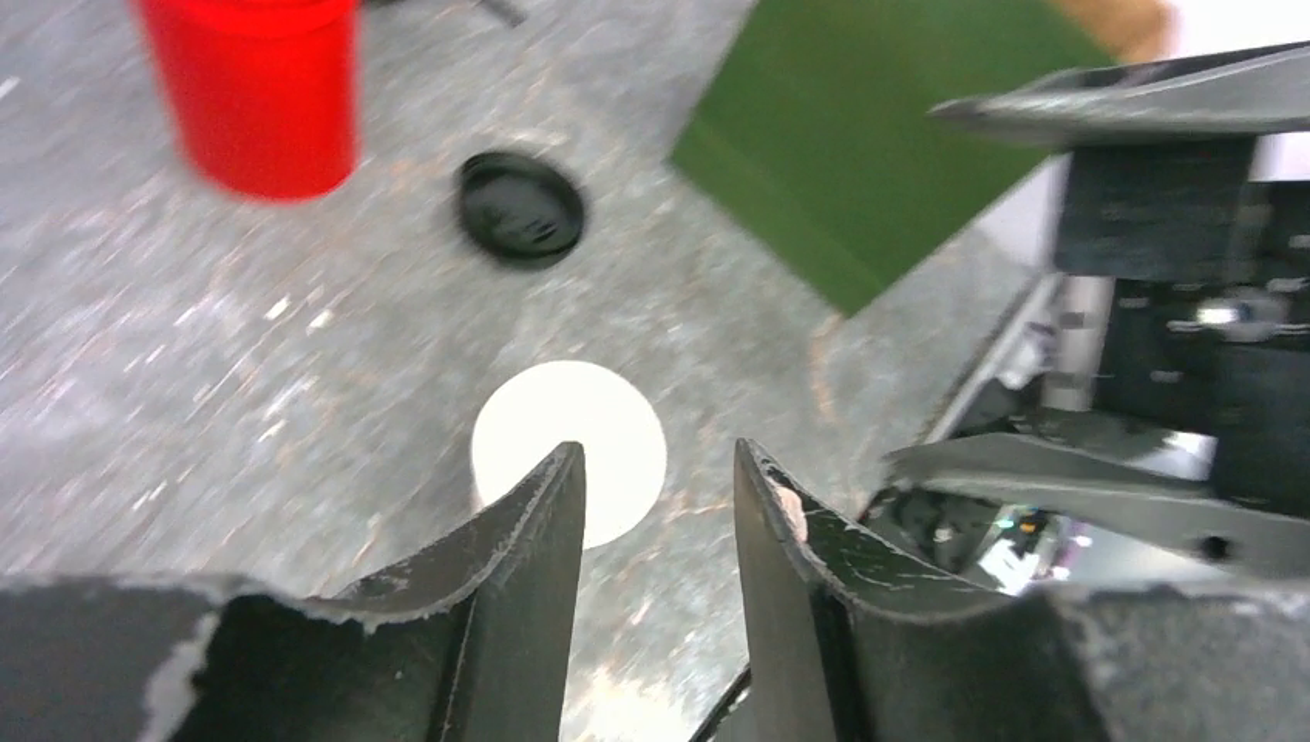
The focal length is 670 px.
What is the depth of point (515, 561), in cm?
8.3
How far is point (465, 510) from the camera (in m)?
0.387
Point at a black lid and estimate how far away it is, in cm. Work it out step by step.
Pixel: (521, 201)
Opposite edges: (458, 195), (582, 222)
Apparent span = sqrt((582 - 458)^2 + (222 - 195)^2) = 127 px
Real span ≈ 8.5 cm
Distance from the camera = focal length * real span / apparent span = 670 * 8.5 / 127 = 44.8 cm
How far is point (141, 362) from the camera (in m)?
0.356
